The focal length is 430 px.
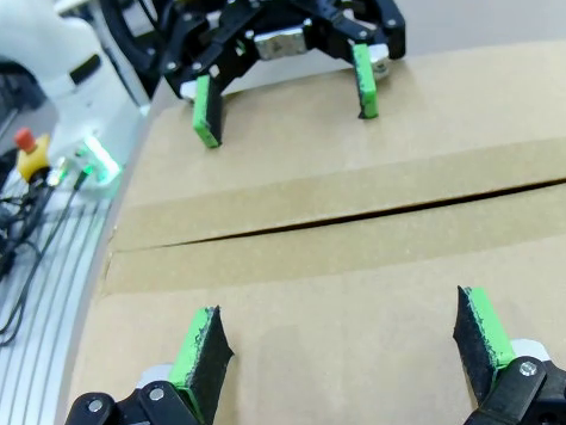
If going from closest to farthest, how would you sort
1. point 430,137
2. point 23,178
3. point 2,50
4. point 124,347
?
point 124,347 < point 430,137 < point 2,50 < point 23,178

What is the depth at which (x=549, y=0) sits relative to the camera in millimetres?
478

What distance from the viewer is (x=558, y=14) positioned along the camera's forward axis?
44.9 cm

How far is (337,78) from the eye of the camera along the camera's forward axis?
26.3cm

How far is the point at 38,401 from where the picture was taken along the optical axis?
44.3 cm

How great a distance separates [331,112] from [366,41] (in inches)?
1.84

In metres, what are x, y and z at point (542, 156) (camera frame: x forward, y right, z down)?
(0.180, 0.123, -0.027)

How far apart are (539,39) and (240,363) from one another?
48.6 cm

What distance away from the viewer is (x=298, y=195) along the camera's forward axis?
0.680 ft

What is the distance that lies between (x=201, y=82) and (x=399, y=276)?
0.542 feet

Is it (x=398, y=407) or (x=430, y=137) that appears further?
(x=430, y=137)

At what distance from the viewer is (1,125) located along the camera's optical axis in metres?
2.799

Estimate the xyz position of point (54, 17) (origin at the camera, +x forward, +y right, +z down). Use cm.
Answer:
(48.2, -30.9, -25.4)

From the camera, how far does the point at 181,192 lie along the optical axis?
23.3 cm

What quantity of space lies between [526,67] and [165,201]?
22.5 centimetres

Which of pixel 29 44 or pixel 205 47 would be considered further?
pixel 29 44

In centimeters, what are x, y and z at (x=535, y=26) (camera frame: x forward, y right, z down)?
(44.0, 30.9, -23.2)

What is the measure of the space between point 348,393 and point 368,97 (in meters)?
0.148

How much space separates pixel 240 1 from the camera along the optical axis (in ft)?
0.861

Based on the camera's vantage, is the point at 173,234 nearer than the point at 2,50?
Yes

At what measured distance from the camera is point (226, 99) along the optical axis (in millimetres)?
280

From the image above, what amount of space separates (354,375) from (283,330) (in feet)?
0.107

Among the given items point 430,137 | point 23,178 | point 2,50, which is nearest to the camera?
point 430,137
